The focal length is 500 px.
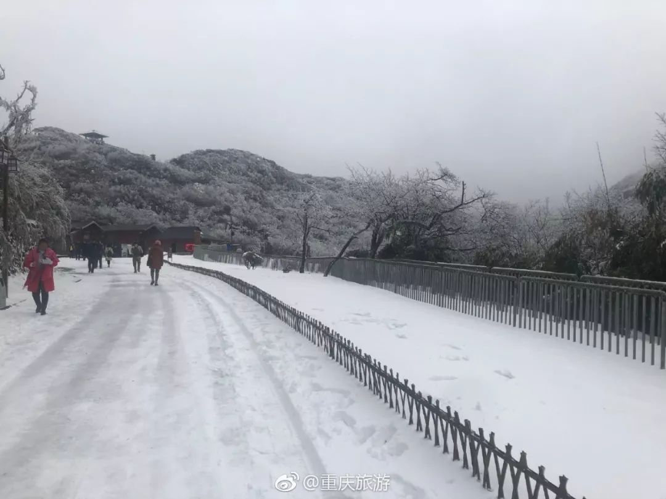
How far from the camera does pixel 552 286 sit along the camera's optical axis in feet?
31.6

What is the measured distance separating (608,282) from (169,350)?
356 inches

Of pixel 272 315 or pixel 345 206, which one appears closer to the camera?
pixel 272 315

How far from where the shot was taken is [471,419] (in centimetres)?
521

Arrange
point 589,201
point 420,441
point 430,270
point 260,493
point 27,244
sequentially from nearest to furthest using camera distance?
point 260,493
point 420,441
point 430,270
point 27,244
point 589,201

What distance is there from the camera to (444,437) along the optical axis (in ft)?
14.6

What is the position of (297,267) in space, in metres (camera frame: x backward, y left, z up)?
(-29.91, 2.12, -1.09)

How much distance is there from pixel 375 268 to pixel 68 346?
41.0 ft

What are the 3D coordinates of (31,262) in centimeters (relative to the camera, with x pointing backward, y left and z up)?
(-1132, 683, -29)

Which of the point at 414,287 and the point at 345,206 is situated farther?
the point at 345,206

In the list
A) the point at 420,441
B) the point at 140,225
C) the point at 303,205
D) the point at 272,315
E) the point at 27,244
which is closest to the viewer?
the point at 420,441

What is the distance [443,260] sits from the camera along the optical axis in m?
24.4

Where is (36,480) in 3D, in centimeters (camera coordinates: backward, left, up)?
(-409, 242, -189)

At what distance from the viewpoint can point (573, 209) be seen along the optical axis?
1041 inches

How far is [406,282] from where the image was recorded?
53.9ft

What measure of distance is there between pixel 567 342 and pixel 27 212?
20.0 metres

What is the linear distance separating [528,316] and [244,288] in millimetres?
9715

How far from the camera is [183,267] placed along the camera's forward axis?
33531mm

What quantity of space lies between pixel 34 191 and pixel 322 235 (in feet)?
142

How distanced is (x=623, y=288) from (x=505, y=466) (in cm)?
568

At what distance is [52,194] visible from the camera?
76.8ft

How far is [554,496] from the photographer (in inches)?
153

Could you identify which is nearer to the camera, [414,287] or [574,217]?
[414,287]
